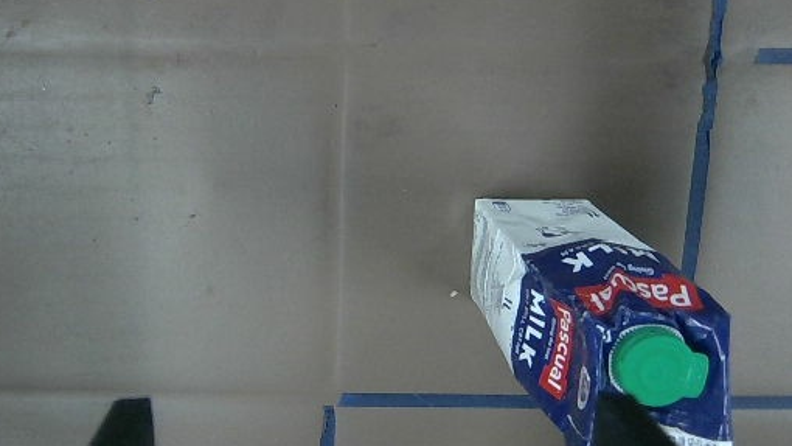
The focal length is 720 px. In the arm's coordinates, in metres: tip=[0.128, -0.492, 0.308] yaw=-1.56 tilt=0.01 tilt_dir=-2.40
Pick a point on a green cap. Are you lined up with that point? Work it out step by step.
Green cap: pixel (656, 369)
Spot straight below the gripper: (334, 191)
Gap right in the picture ≈ 0.122 m
Gap up in the picture ≈ -0.043 m
Picture right, in the arm's axes = (cos(yaw), sin(yaw)) = (cos(-1.56), sin(-1.56)) = (0.011, -1.000)
Picture up, in the arm's axes = (-sin(yaw), cos(yaw)) = (1.000, 0.011)
Move = gap right × picture right + gap up × picture up = 0.122 × (0.011, -1.000) + (-0.043) × (1.000, 0.011) = (-0.042, -0.122) m
Goal = tip + move = (0.128, -0.492) + (-0.042, -0.122) = (0.086, -0.614) m
Distance to move = √((-0.042)² + (-0.122)²) = 0.129 m
Lined up (within 0.02 m)? 0.129 ≥ 0.02, so no
